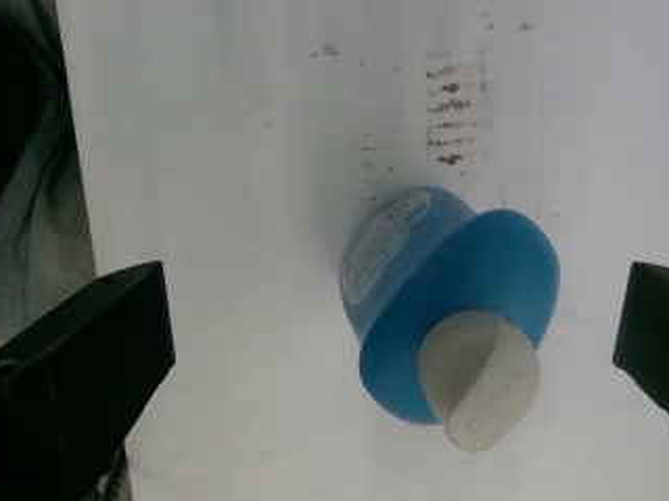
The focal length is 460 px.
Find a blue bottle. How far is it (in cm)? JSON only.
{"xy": [448, 274], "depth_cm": 14.4}
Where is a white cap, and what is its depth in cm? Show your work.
Position in the image: (479, 362)
Edges: (431, 331), (518, 418)
Apparent span = √((518 − 431)² + (418 − 331)²) = 123 px
Real span ≈ 3.1 cm
Depth = focal length × real span / apparent span = 460 × 3.1 / 123 = 11.6 cm
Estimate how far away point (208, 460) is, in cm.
32.9
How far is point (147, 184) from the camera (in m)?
0.291
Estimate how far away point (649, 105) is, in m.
0.300
